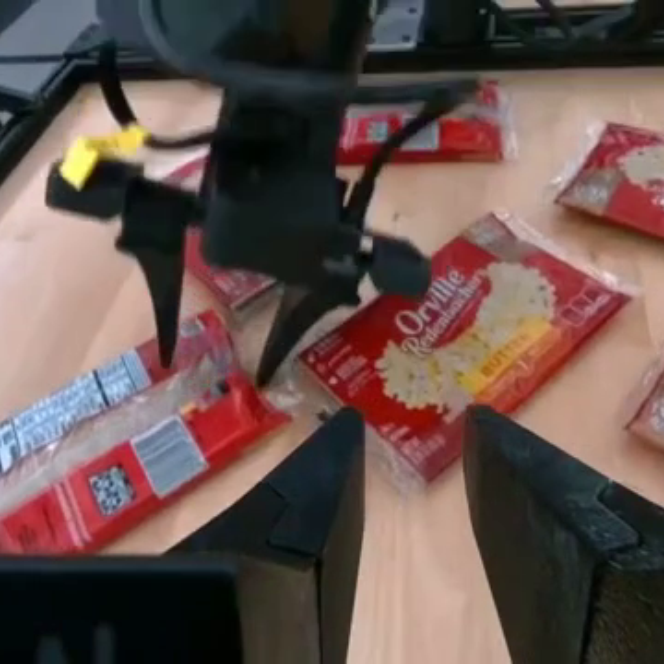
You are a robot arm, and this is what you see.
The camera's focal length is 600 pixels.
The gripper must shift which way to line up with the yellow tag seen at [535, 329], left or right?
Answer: right
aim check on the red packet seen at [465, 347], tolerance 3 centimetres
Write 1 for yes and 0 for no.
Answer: 0
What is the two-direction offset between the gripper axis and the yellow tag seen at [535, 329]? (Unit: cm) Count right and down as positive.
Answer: [8.1, 4.9]
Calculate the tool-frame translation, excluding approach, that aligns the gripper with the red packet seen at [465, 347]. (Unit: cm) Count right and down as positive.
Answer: [4.4, 5.8]
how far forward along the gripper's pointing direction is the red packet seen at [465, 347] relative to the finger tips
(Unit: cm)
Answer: 20.1
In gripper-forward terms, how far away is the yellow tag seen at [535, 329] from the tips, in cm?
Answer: 20.5
